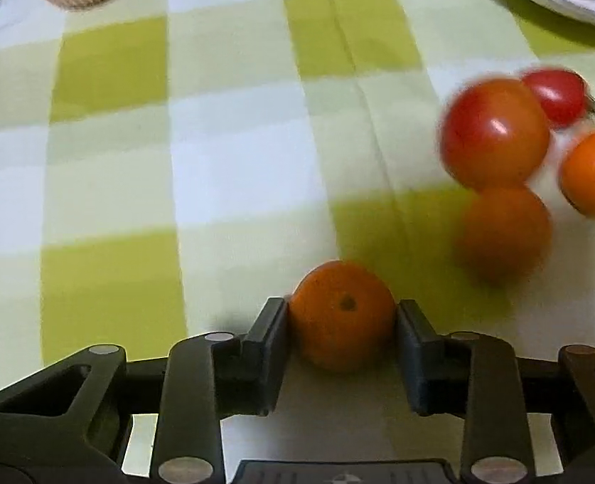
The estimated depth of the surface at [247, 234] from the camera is 189 mm.
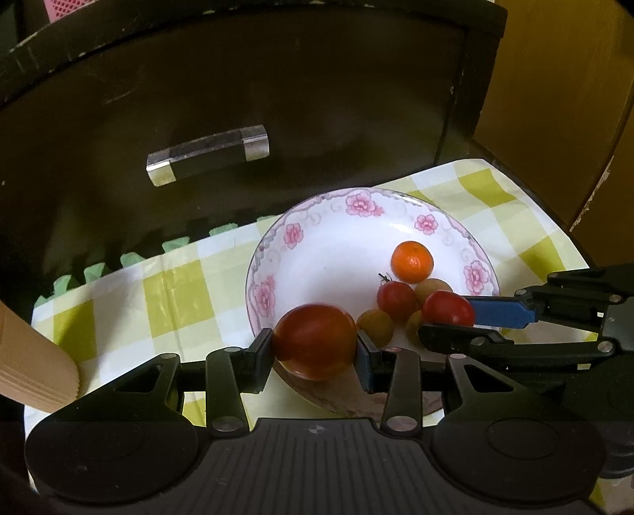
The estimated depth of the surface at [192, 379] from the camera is 91 mm.
